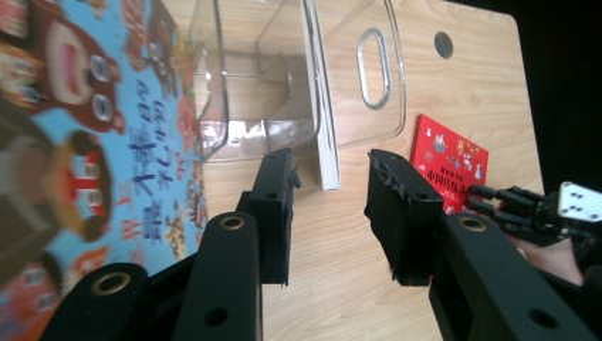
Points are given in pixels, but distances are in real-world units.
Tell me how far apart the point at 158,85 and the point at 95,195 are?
119mm

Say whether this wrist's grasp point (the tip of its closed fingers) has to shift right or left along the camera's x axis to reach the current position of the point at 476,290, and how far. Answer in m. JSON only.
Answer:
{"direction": "right", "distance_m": 0.022}

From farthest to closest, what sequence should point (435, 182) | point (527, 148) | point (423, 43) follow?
point (527, 148) > point (423, 43) > point (435, 182)

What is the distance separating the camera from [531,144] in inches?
25.51

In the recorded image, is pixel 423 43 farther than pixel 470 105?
No

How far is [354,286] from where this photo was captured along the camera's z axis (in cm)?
41.3

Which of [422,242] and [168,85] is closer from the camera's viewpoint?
[422,242]

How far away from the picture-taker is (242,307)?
49mm

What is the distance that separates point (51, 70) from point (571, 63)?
1551 mm

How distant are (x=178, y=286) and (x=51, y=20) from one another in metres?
0.112

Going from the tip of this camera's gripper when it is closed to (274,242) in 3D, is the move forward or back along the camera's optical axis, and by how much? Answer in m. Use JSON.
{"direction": "back", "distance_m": 0.030}

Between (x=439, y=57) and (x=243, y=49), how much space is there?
1.171ft

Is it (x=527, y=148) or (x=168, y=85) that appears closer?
(x=168, y=85)

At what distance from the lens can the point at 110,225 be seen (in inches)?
5.26

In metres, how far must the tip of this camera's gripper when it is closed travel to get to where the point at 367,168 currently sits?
0.341

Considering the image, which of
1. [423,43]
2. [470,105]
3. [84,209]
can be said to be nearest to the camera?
[84,209]

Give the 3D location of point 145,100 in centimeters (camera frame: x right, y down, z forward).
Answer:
(-9.8, -4.4, 19.3)

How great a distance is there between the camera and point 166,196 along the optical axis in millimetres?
210

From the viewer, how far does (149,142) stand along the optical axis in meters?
0.191

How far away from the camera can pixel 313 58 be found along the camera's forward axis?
27.0cm

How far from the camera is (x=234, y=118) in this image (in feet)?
1.183

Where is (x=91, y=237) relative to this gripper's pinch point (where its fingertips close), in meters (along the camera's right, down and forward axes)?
(-0.091, 0.024, 0.007)

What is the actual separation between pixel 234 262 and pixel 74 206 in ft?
0.286

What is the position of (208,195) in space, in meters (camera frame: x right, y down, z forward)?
(-0.102, 0.027, 0.339)

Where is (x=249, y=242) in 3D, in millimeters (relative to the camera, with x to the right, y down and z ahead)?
(-11, 15, 65)

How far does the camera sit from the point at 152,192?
187mm

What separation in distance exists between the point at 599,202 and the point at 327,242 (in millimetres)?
360
